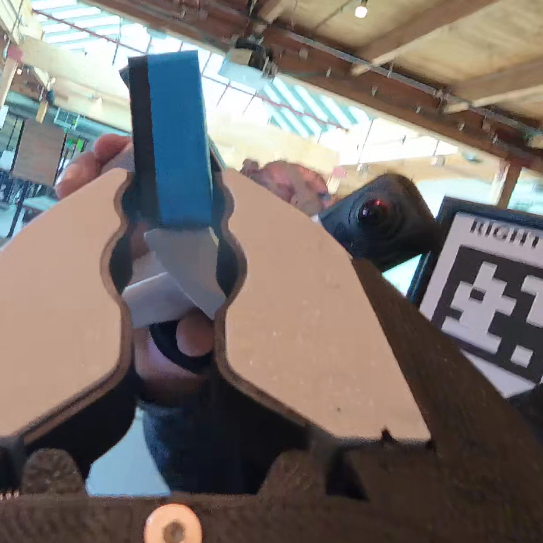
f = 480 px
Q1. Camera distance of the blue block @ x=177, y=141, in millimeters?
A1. Roughly 124 mm

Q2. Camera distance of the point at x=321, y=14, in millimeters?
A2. Roughly 4838 mm

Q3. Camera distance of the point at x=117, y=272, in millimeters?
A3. Roughly 95 mm

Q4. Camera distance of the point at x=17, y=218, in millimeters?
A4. Roughly 2667 mm

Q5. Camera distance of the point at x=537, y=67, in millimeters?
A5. Roughly 4855 mm

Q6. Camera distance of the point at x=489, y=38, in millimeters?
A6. Roughly 4616 mm

